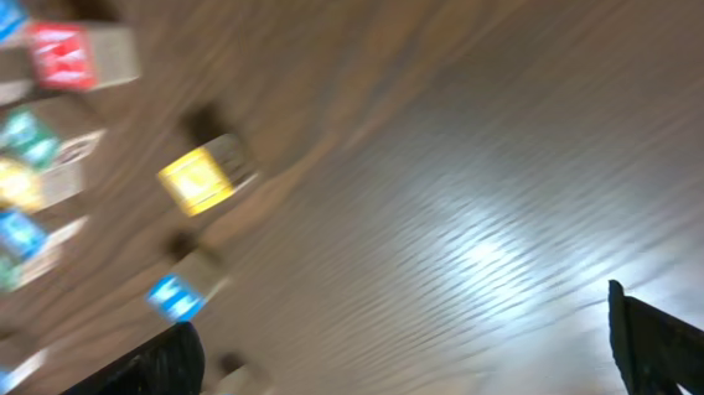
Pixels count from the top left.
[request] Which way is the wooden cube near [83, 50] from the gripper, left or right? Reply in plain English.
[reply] In this image, the wooden cube near [83, 50] sits on the gripper's left.
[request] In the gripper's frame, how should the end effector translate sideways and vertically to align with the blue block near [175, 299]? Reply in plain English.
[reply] To line the gripper up with the blue block near [175, 299] in its own frame, it should move 5.6 inches to the left and 3.9 inches down.
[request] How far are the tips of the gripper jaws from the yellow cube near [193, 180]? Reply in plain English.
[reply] From the end effector fingertips to the yellow cube near [193, 180] it is 6.7 inches.
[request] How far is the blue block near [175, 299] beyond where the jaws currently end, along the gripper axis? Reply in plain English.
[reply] The remaining forward travel before the fingers are even with the blue block near [175, 299] is 5.4 inches.
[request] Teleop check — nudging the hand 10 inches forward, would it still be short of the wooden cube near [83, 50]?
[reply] nope
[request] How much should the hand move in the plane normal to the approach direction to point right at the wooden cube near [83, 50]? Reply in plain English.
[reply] To line the gripper up with the wooden cube near [83, 50] in its own frame, it should move 6.1 inches to the left and 2.2 inches up.
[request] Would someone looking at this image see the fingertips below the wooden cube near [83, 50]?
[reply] Yep.
